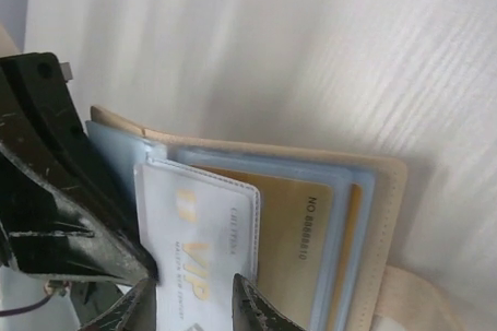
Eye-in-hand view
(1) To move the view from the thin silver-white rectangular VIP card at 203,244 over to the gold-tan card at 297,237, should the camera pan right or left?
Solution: right
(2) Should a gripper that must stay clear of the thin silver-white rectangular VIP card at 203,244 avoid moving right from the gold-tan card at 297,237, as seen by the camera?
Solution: no
